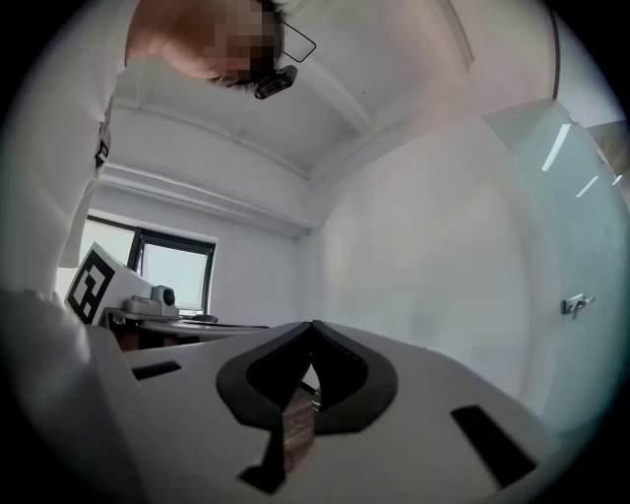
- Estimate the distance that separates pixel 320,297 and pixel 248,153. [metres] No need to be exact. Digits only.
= 2.3
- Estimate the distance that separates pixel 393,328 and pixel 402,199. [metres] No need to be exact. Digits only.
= 1.1
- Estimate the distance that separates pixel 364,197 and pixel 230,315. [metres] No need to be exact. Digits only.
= 2.0
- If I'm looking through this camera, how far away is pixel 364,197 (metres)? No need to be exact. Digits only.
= 1.5
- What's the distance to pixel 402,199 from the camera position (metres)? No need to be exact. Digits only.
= 1.2
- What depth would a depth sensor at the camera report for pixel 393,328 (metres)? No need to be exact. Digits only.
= 1.0
